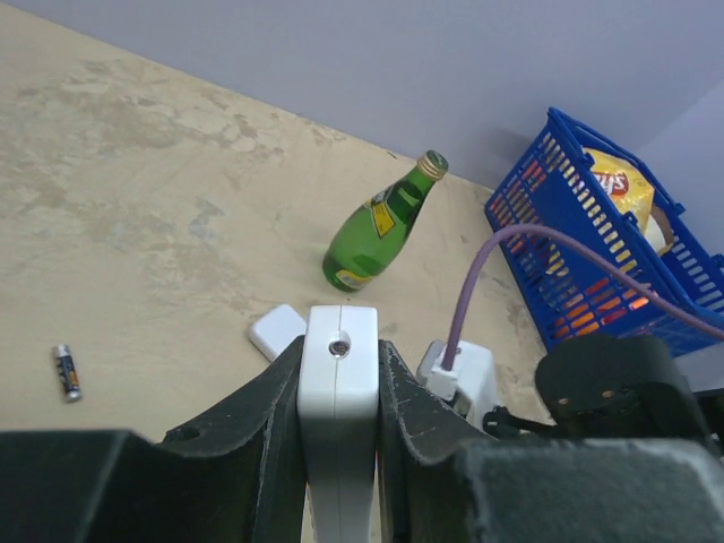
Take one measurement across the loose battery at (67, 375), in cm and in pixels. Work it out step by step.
True size ≈ 4.3 cm
Opposite edges: (59, 345), (75, 401)
Size in the image = √((75 - 59)² + (401 - 345)²) = 58 px
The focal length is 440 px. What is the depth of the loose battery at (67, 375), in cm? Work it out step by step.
Depth = focal length × true size / size in the image = 440 × 4.3 / 58 = 32.6 cm
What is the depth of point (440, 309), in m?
0.59
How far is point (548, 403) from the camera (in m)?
0.24
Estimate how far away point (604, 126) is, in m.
0.83
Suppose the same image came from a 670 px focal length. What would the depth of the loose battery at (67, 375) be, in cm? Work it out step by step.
Depth = focal length × true size / size in the image = 670 × 4.3 / 58 = 49.7 cm
